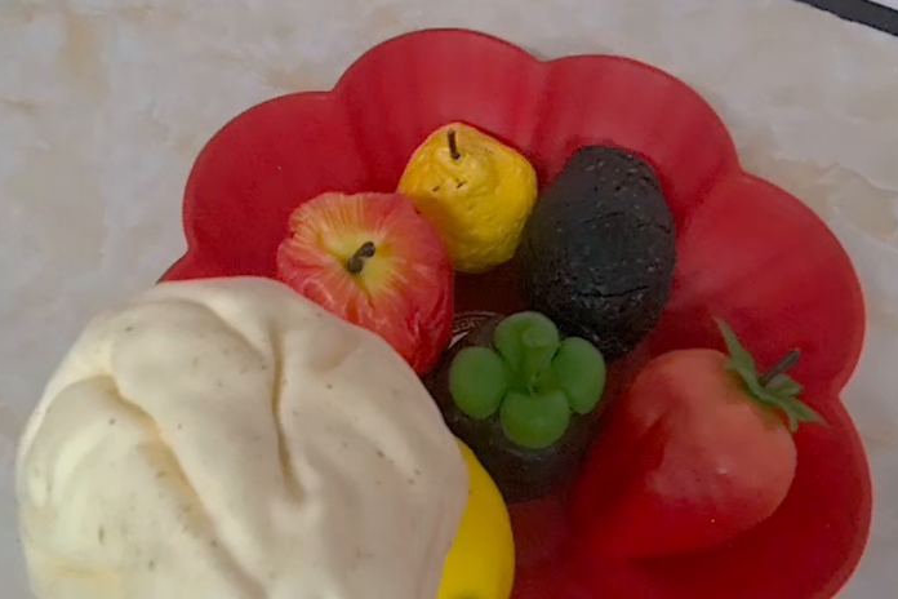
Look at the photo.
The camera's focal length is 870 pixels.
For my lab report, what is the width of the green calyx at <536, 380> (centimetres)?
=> Looks like 4.3 centimetres.
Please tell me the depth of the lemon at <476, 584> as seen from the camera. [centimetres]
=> I'd estimate 23.9 centimetres.
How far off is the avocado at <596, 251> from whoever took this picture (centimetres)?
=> Close to 30.7 centimetres.
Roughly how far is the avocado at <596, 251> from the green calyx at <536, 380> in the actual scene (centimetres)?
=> Around 5.5 centimetres, point to point.
